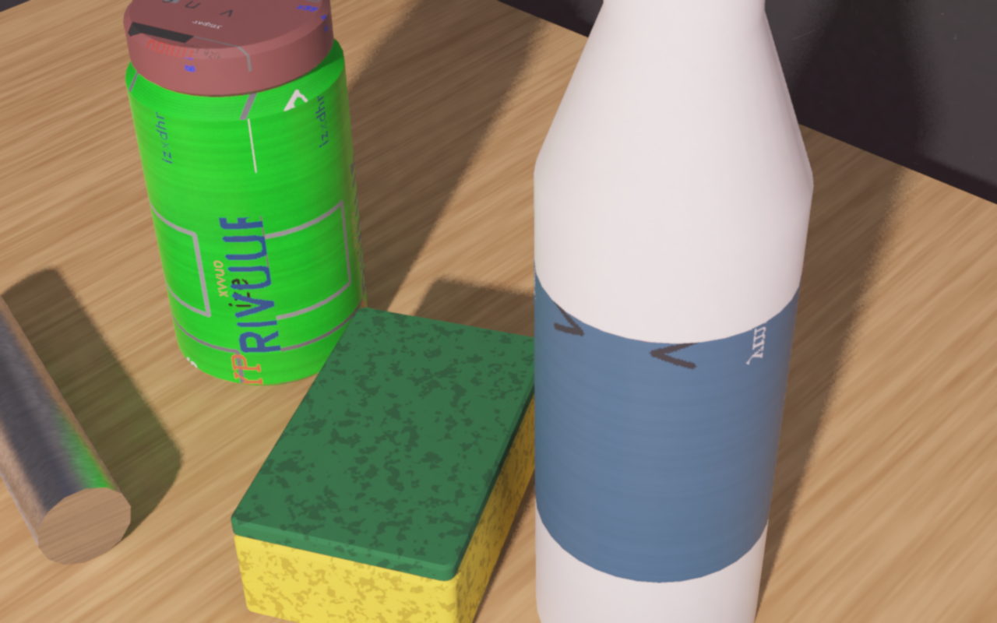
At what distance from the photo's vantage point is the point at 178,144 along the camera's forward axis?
1.369 feet

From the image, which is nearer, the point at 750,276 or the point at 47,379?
the point at 750,276

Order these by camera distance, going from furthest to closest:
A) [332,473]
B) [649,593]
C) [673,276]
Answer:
[332,473]
[649,593]
[673,276]

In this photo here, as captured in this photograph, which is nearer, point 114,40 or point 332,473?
point 332,473

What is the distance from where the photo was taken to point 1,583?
1.356 ft

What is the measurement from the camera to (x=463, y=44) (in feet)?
2.15

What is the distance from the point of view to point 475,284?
518 mm

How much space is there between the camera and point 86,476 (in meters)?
0.41

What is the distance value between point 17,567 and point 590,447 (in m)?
0.18

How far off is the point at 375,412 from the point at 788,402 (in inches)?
5.41

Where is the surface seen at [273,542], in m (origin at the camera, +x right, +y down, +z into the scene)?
(-0.058, 0.059, 0.380)

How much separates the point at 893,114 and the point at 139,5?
1.164ft

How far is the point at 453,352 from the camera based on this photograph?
1.416 feet

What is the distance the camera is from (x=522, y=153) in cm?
58.5

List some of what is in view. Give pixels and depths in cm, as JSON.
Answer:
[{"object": "sponge", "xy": [392, 476], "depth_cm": 39.2}]

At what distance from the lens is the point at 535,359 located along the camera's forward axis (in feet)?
1.15

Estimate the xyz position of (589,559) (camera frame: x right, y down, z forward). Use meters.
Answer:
(0.022, 0.060, 0.360)

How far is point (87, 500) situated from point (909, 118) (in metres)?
0.40
